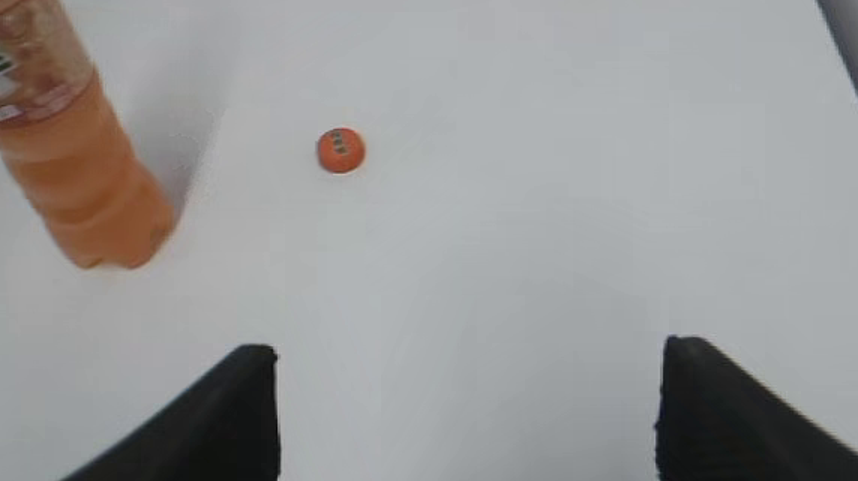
> how wide would u say the cap seen at x=342, y=149 is
No need to be exact.
about 30 mm
> How far off is the bottle seen at x=71, y=153 from the cap seen at x=342, y=149? No need to be exact.
about 152 mm
> In this picture, how far from the camera is the bottle seen at x=71, y=153? No need to be exact.
about 362 mm
